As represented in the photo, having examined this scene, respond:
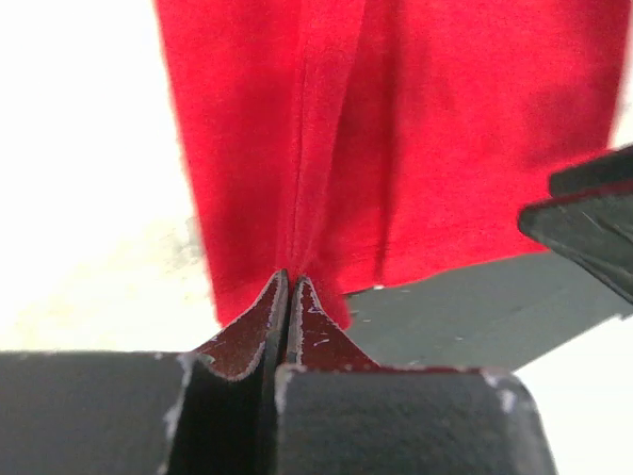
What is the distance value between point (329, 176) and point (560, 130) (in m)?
0.14

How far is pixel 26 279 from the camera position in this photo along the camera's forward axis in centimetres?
17.7

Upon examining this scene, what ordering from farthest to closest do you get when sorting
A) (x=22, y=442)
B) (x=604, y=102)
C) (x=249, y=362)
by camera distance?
1. (x=604, y=102)
2. (x=249, y=362)
3. (x=22, y=442)

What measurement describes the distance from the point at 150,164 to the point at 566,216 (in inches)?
6.78

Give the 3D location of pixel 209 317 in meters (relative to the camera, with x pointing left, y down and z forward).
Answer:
(0.054, 0.041, 0.211)

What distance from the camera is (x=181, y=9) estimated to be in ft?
0.53

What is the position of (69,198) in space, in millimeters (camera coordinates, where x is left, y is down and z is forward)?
(103, -16, 172)

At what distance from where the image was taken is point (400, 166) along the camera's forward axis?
209mm

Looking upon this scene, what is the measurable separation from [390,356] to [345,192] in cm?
11.1

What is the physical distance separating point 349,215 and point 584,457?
347 mm

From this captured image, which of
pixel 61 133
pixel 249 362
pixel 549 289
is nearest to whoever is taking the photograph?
pixel 249 362

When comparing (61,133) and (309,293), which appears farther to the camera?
(61,133)

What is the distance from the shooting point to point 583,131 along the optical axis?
0.24m

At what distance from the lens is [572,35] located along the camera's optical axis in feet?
0.72

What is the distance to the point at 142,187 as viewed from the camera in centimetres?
18.0

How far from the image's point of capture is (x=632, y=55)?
0.24 meters

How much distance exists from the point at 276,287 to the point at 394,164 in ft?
0.36

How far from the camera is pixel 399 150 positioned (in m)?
0.21

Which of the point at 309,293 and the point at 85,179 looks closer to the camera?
the point at 309,293

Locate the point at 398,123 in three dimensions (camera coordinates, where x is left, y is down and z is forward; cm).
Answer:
(-3.9, -5.5, 20.2)

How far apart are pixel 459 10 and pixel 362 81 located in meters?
0.06

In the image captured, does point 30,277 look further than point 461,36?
No

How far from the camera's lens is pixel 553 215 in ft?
0.55
